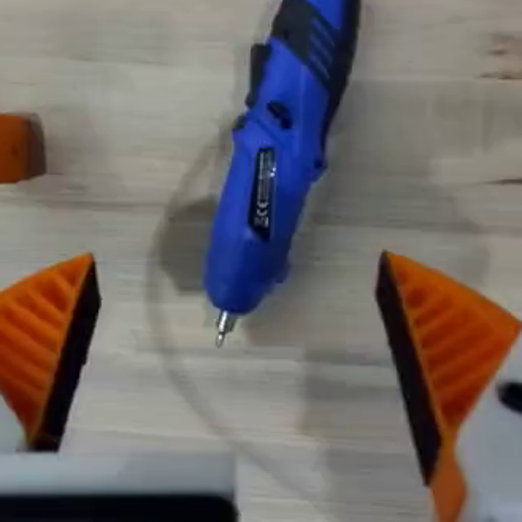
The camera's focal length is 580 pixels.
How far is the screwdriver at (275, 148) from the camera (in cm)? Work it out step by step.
True span ≈ 5.2 cm
Opposite edges: (232, 138), (324, 161)
Span in pixels = √((324 − 232)² + (161 − 138)²) = 95 px
Distance = focal length × true span ÷ span in pixels = 580 × 5.2 ÷ 95 = 31.7 cm
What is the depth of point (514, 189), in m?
0.346
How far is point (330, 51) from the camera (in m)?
0.307
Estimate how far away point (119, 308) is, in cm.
37.1
